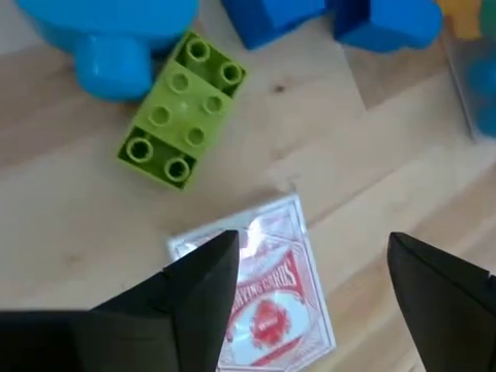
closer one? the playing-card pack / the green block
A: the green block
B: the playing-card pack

A

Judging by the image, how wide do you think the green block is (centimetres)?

3.1 cm

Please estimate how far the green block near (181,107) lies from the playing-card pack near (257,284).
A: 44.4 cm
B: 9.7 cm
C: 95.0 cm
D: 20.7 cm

B

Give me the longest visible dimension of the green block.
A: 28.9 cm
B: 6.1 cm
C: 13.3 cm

B

